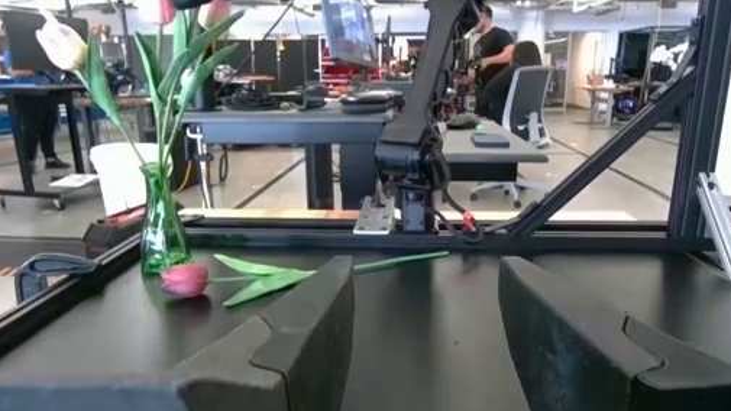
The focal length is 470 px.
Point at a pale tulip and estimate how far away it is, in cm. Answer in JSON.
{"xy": [58, 38], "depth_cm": 47.4}
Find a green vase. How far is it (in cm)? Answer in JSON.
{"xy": [165, 246], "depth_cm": 55.5}
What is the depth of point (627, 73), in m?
4.410
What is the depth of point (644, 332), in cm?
6.8
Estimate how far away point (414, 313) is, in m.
0.457
